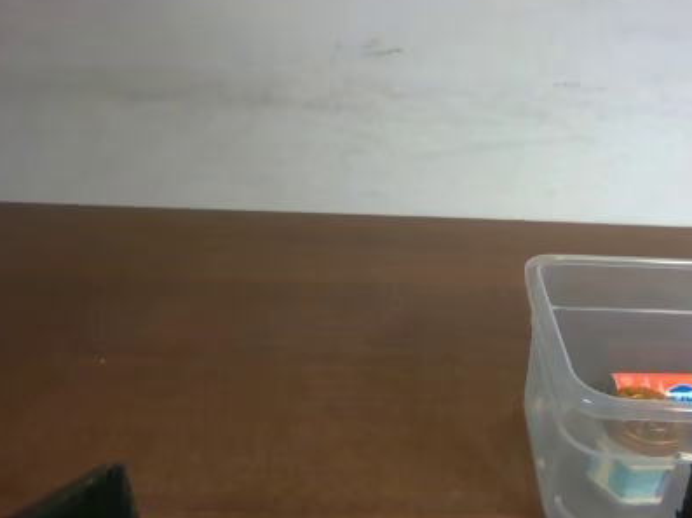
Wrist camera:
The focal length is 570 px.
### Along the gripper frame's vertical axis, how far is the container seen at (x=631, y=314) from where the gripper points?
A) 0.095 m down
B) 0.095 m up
A

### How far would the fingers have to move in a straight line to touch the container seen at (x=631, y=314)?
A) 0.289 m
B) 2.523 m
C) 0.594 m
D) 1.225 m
A

